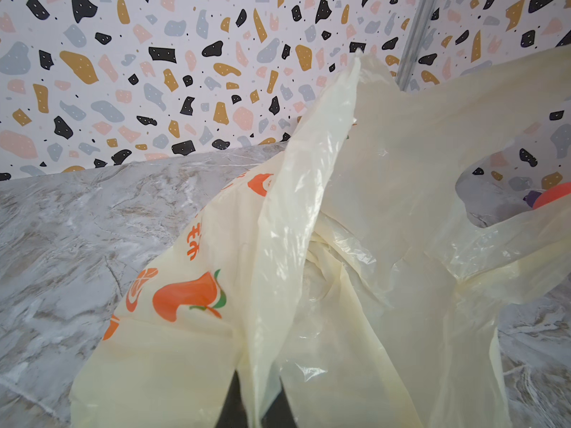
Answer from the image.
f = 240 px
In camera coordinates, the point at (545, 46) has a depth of 21.6 inches.
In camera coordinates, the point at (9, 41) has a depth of 14.9 inches.
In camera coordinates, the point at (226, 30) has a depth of 20.9 inches.
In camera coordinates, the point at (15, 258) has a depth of 12.1 inches.
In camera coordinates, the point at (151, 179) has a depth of 19.4 inches.
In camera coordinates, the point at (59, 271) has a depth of 11.8 inches.
